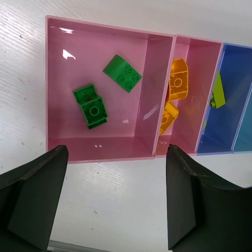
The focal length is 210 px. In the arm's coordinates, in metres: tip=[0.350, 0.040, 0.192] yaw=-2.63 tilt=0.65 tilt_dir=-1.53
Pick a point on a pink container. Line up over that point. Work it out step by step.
Pink container: pixel (64, 68)
Going straight down, the gripper lands at: (75, 104)
Gap right in the image ~ -0.012 m
Gap up in the image ~ 0.052 m
Image right, in the arm's axes = (cos(yaw), sin(yaw)) = (cos(-2.63), sin(-2.63)) = (-0.872, -0.490)
Image up, in the arm's axes = (-sin(yaw), cos(yaw)) = (0.490, -0.872)
Move = gap right * image right + gap up * image up = -0.012 * (-0.872, -0.490) + 0.052 * (0.490, -0.872) = (0.036, -0.039) m
Target = tip + move = (0.350, 0.040) + (0.036, -0.039) = (0.386, 0.001) m
Distance to move = sqrt(0.036**2 + (-0.039)**2) = 0.053 m
Lined up already (within 0.02 m)? 0.053 >= 0.02, so no
